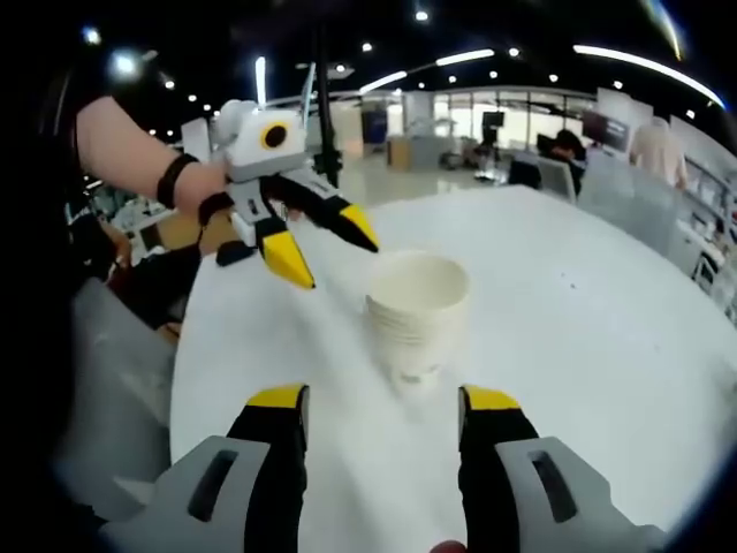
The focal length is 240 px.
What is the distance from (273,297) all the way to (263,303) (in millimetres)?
19

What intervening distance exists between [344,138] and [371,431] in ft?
20.298

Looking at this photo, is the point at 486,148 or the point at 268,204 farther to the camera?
the point at 486,148

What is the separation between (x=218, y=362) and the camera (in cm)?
24.0

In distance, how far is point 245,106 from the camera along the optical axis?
162 mm

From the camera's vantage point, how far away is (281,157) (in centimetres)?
20.0

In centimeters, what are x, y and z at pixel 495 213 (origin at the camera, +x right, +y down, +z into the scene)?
(31.1, -18.1, 59.5)

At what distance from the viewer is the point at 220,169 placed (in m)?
0.198

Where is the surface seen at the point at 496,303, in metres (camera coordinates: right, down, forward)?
(0.157, 0.031, 0.305)

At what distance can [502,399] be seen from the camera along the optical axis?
8.3 centimetres

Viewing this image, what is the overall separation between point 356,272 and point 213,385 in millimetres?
267

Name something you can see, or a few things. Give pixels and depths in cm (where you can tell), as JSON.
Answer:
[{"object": "dark wristband", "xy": [173, 177]}, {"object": "table", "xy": [577, 334], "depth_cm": 23.9}]

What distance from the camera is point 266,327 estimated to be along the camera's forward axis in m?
0.291

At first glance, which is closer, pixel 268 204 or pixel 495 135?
pixel 268 204

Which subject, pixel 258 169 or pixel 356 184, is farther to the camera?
pixel 356 184

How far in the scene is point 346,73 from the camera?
3952 millimetres

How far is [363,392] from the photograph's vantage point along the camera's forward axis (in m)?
0.215

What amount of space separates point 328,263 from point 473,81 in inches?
246.82
